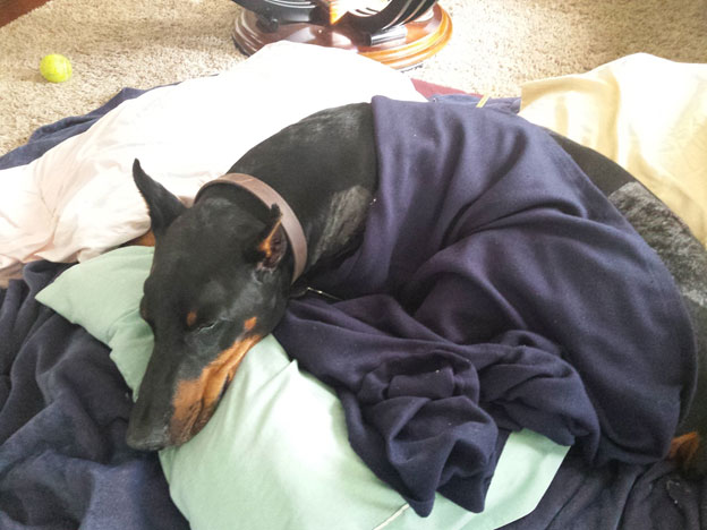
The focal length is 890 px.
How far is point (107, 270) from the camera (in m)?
1.303
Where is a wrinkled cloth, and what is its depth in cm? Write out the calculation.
Pixel: (493, 308)
Edges: (374, 101), (639, 461)
Size in pixels = √((639 − 374)² + (461 − 101)²) = 447 px
Physical size ≈ 60.0 cm
Distance = focal length × physical size ÷ size in pixels = 890 × 60.0 ÷ 447 = 119.5 cm
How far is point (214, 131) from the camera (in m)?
1.512
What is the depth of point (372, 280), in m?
1.322
